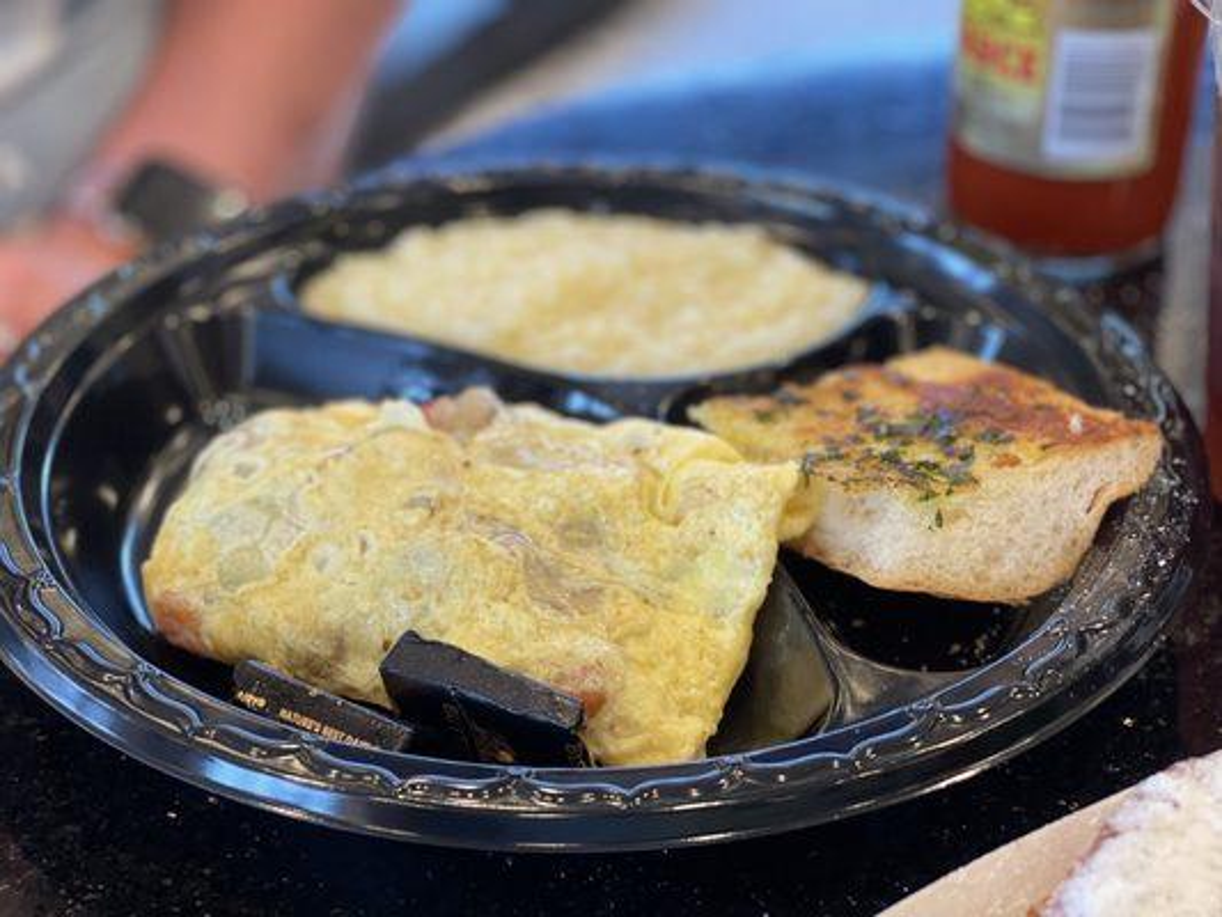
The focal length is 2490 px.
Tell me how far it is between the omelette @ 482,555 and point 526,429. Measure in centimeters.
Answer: 5.8 centimetres
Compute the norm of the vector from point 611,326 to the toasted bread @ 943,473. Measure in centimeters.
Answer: 14.5 centimetres
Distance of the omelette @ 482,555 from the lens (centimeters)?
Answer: 51.4 centimetres
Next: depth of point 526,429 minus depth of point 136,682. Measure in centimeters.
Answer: 7.4 centimetres
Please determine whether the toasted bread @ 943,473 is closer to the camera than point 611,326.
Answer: yep
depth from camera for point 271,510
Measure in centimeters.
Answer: 54.1 centimetres
